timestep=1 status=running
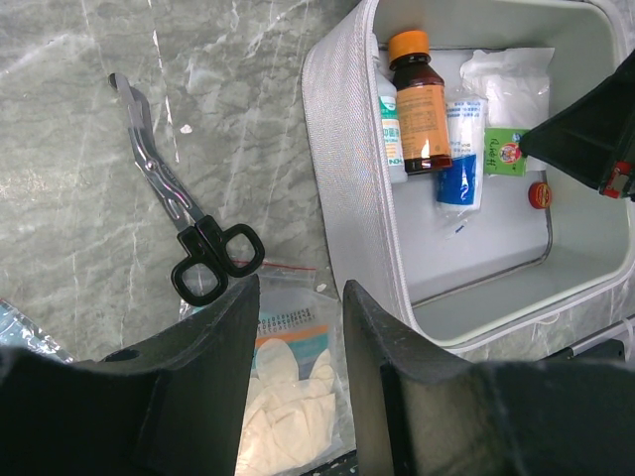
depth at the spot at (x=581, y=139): 9.5 in
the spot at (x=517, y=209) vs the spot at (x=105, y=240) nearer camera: the spot at (x=105, y=240)
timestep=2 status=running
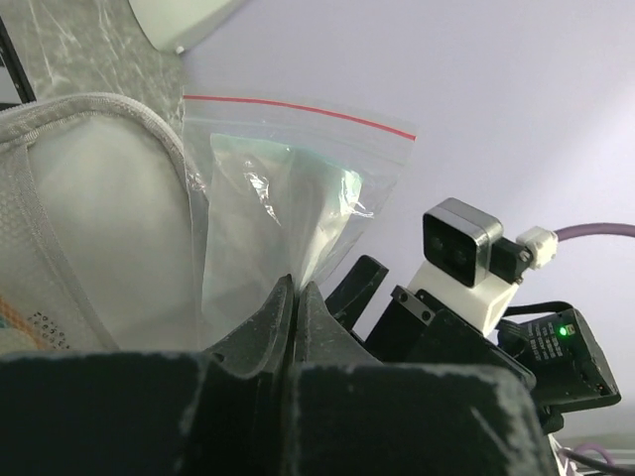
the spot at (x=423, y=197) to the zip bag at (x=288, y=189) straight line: 20.5 in
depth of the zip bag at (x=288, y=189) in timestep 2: 6.2 in
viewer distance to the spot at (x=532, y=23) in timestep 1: 11.9 in
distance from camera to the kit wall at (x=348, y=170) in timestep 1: 9.3 in
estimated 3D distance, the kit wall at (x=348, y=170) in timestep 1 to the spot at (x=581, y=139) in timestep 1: 5.9 in
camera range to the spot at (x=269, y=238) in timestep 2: 6.3 in
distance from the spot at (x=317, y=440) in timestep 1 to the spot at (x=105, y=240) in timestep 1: 7.8 in
